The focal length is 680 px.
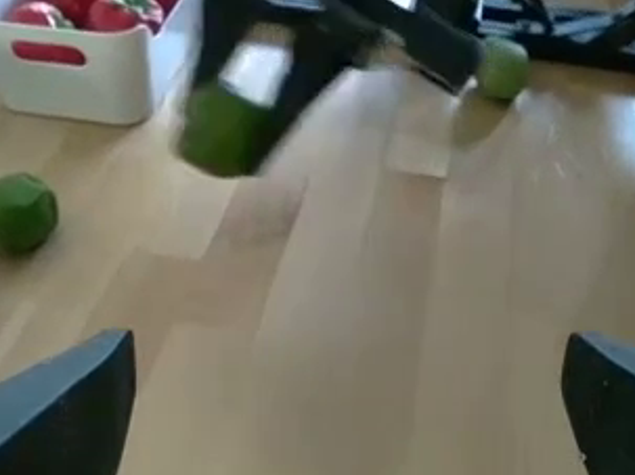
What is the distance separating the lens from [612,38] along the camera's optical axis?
1.952 ft

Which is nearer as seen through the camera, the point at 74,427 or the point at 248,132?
the point at 74,427

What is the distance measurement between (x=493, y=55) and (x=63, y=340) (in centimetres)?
39.3

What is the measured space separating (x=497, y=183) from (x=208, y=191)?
20.7 cm

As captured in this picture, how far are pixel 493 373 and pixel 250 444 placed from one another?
5.49 inches

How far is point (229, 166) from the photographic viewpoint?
1.142ft

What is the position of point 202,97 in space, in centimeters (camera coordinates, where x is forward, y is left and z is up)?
(33.3, 5.7, 6.9)

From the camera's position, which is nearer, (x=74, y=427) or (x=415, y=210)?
(x=74, y=427)

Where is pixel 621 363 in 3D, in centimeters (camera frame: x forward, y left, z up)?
(9.1, -4.0, -1.7)

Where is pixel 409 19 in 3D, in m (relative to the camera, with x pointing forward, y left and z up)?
(0.284, -0.038, 0.090)

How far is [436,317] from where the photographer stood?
40.4 centimetres

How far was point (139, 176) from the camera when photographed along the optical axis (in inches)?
18.95

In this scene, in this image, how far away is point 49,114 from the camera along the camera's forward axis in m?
0.52

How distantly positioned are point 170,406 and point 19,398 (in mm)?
288

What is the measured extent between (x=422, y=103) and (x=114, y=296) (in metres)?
0.30

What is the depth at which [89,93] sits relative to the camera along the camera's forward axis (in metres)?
0.51

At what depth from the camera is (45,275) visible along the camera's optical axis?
16.19 inches

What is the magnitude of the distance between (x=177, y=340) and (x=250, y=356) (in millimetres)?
44

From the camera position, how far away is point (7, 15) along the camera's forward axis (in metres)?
0.53

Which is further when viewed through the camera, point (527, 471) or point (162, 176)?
point (162, 176)

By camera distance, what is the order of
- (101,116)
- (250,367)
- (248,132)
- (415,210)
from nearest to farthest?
(248,132) < (250,367) < (415,210) < (101,116)

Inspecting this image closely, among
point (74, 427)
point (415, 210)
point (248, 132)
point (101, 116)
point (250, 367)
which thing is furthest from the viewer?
point (101, 116)

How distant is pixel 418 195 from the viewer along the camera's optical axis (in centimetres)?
48.0
